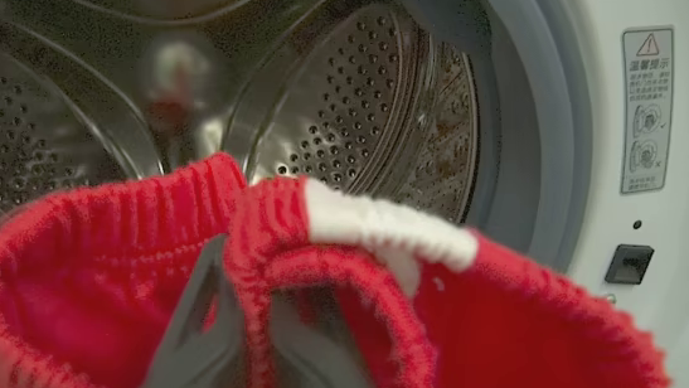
How much farther from the camera is pixel (627, 277) than pixel (578, 14) in centimetres? Digits only. Answer: 6.9
Tell me by how much pixel (282, 110) is farther from the camera than pixel (650, 233). [centimetres] Digits only. Answer: 24.7
Tell me which of pixel (491, 122) and pixel (378, 182) sits nearer to the lens. Answer: pixel (491, 122)
Find the distance between pixel (561, 107) and the camera. [centimetres] Digits only. Answer: 26.8
